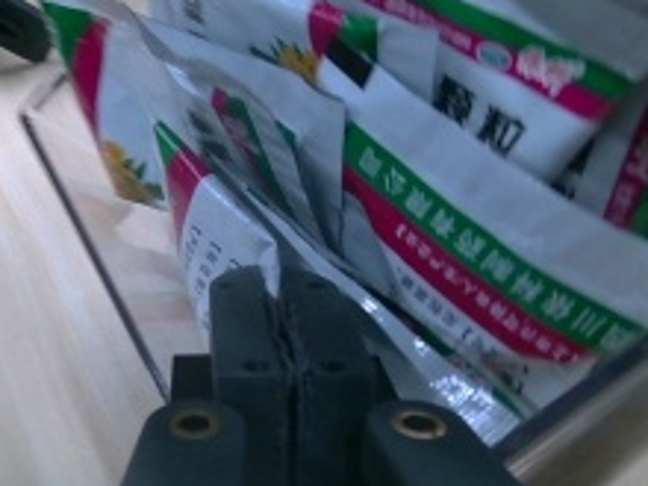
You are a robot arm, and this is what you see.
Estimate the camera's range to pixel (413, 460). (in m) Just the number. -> 0.066
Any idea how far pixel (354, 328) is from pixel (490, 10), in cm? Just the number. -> 4.5
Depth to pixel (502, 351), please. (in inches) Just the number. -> 4.2
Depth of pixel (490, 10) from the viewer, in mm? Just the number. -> 90
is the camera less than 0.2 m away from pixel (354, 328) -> yes
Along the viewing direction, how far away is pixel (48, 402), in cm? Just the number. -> 17.8
